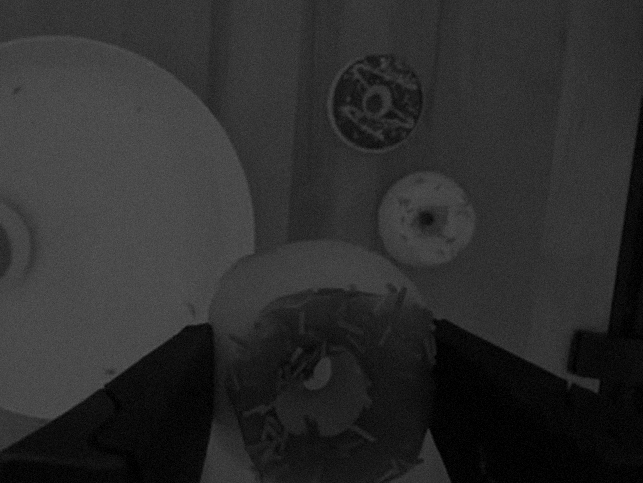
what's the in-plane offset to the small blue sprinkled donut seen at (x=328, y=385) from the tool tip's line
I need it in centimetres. 0.2 right; 0.5 down
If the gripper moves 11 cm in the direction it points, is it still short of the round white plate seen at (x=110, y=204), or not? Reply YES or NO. YES
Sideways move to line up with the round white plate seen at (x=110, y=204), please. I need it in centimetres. 9.1 left
